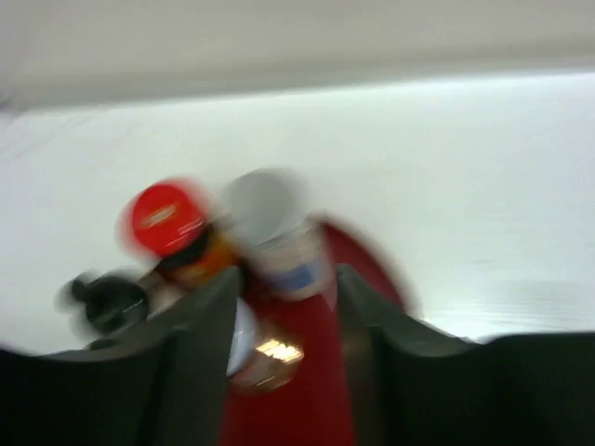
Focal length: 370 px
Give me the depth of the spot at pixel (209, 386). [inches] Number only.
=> 4.0
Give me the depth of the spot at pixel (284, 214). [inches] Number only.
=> 9.4
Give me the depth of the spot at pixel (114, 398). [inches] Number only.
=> 2.1
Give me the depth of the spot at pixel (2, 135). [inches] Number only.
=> 22.6
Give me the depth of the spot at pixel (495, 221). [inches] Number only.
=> 14.4
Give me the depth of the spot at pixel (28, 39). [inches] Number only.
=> 21.4
